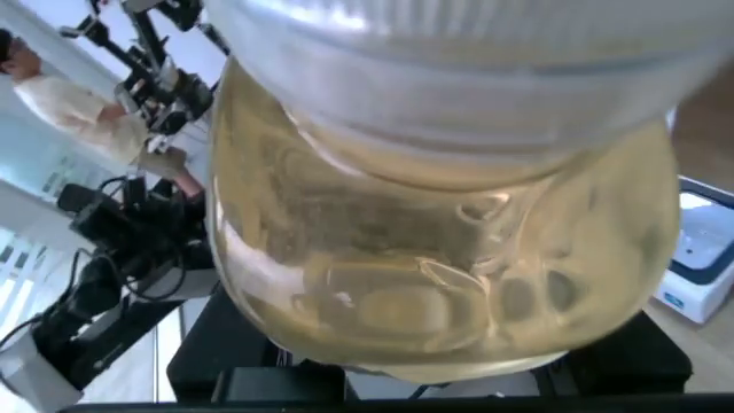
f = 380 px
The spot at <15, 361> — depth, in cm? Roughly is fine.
About 57cm.
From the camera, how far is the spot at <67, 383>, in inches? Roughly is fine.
About 23in.
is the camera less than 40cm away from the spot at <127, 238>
No.
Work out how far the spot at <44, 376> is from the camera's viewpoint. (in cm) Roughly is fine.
About 58cm.
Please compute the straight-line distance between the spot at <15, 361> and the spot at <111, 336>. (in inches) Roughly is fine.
About 5in.
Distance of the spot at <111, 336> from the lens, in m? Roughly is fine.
About 0.60m.
